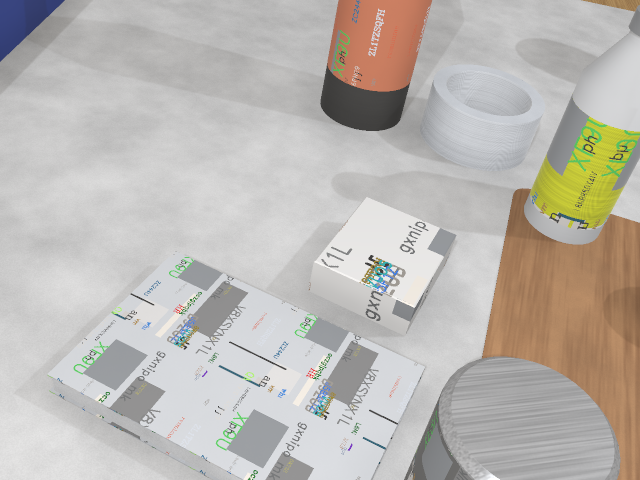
- the book seen at (238, 380)/the box seen at (382, 264) closer to camera: book
- distance from camera to pixel (508, 459) (inches): 10.9
- pixel (138, 117) camera distance (inches): 24.0
- camera-to-pixel (325, 404) distance (inches): 15.8
- pixel (479, 26) observed depth (inches): 34.1
- range to pixel (148, 417) (inches): 14.9
- pixel (585, 188) camera range (inches): 21.2
